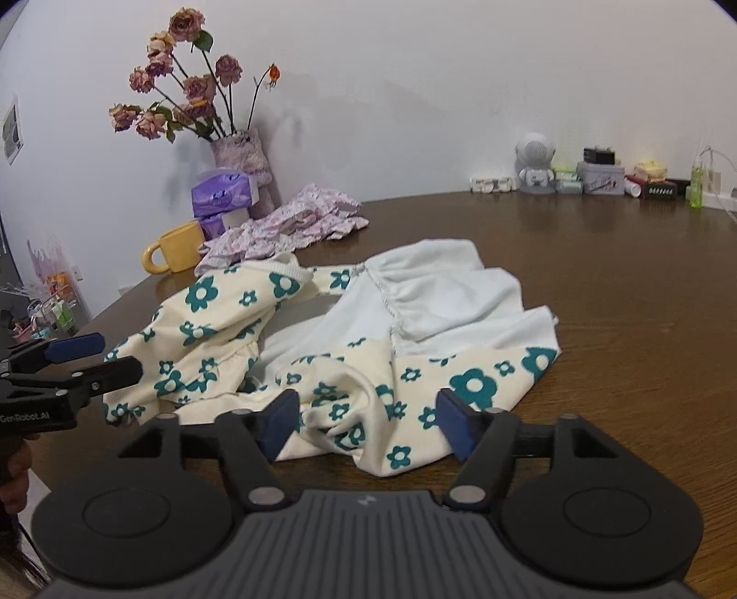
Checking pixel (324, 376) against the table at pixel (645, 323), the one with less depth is pixel (324, 376).
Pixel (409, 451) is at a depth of 17.4 centimeters.
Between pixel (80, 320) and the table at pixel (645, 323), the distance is 219.7 centimeters.
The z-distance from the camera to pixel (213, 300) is 25.9 centimeters.
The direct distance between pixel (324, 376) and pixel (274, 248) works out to 41.3 centimeters.
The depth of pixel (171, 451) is 6.7 centimeters.
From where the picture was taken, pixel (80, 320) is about 142.1 centimeters away.
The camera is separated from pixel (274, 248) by 55.9 centimeters.
